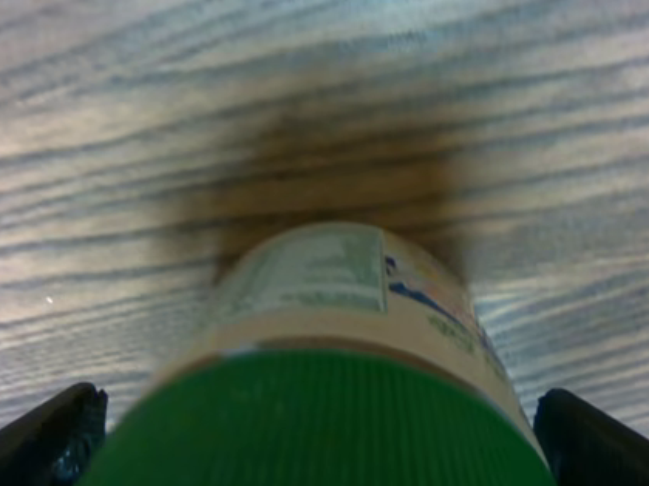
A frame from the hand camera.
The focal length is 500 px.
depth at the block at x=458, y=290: not in frame
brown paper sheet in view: no
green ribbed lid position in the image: x=325, y=401
